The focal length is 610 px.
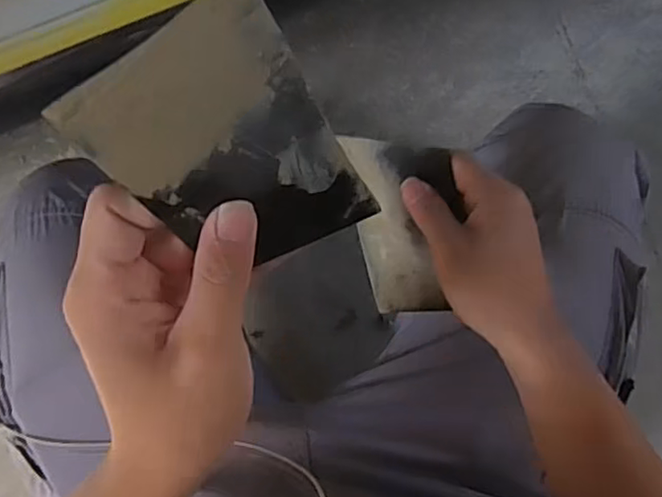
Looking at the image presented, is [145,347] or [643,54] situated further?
[643,54]

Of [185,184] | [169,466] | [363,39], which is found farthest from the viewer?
[363,39]

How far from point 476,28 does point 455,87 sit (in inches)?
3.40

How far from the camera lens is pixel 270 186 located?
9.57 inches

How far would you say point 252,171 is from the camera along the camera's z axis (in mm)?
234

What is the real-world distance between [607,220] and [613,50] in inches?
18.54

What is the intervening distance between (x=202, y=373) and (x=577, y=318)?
0.333 metres

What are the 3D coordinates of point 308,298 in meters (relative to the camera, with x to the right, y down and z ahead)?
(-0.028, 0.064, 0.801)

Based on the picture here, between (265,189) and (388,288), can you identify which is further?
(388,288)

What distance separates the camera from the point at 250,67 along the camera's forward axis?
8.13 inches

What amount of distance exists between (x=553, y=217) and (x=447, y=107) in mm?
381

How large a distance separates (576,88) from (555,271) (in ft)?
1.517

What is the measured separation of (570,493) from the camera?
0.362 meters

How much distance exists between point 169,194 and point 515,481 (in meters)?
0.355

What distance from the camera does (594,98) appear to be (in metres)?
0.838

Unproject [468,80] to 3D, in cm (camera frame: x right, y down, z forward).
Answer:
(18.8, -22.9, 82.3)

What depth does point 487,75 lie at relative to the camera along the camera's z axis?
0.827 metres

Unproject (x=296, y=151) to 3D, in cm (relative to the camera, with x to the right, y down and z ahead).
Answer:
(-1.4, -3.8, 23.8)

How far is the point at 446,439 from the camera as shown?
1.542ft

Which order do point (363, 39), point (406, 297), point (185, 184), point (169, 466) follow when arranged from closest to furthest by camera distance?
point (185, 184) → point (169, 466) → point (406, 297) → point (363, 39)

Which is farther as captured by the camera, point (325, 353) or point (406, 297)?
point (325, 353)

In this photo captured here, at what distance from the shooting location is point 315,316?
0.804m

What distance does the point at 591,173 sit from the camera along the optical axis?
485 mm
